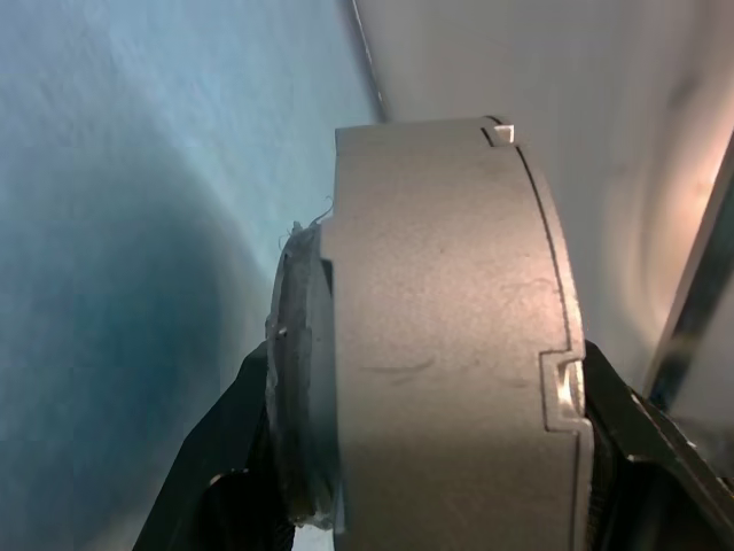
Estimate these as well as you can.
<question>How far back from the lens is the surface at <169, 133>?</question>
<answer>123 mm.</answer>
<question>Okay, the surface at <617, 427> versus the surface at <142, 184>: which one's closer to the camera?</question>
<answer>the surface at <617, 427></answer>
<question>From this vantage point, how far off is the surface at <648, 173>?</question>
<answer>803 mm or so.</answer>
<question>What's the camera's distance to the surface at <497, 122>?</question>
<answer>Estimated at 80 mm.</answer>
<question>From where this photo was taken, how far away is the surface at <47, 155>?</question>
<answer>I'd say 85 mm.</answer>
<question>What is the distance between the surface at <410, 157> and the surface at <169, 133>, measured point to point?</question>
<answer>Around 83 mm, point to point.</answer>
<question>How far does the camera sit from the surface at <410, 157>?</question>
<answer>The camera is 73 mm from the surface at <410, 157>.</answer>
